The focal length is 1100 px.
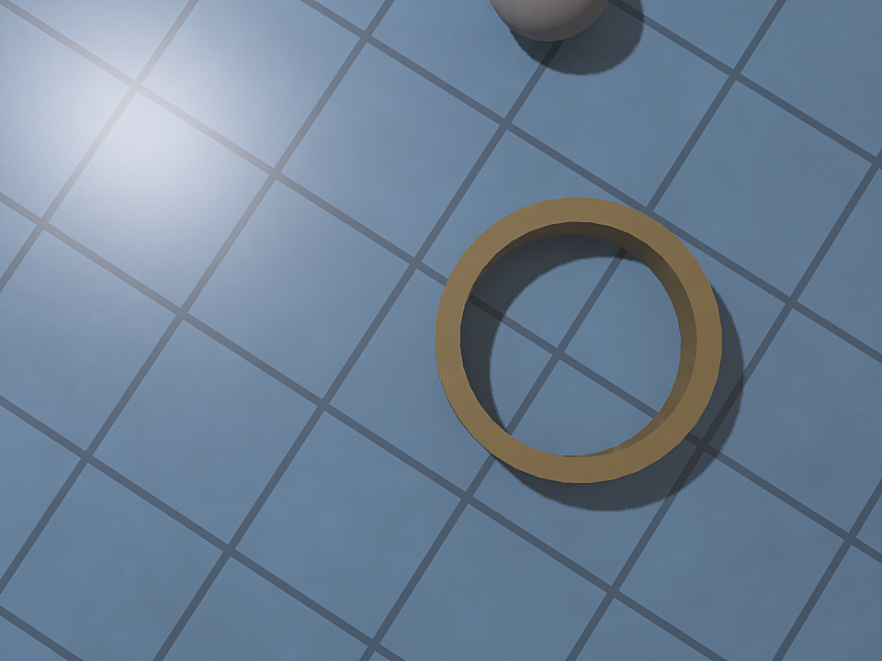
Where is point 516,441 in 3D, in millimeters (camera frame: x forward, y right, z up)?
(351, 24, -35)

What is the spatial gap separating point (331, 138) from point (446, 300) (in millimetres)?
76

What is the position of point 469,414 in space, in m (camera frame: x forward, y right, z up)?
(0.351, 0.009, -0.027)

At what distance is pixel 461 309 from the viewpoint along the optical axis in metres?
0.35

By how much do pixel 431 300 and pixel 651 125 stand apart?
0.322 feet

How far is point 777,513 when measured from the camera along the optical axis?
1.221 feet

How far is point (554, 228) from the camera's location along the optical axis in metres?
0.36

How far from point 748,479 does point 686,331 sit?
55mm

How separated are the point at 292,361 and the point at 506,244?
3.31 inches

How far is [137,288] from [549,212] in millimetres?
143

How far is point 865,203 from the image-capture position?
1.251ft

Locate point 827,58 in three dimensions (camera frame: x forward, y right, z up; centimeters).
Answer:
(38.6, 13.5, 9.5)

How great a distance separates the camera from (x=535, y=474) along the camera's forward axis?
0.35 meters

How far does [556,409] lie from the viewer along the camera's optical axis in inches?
14.78

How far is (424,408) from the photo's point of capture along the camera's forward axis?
0.38 metres

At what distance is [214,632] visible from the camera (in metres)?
0.37

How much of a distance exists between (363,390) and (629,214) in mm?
107

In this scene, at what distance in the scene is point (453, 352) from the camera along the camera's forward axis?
0.35 meters
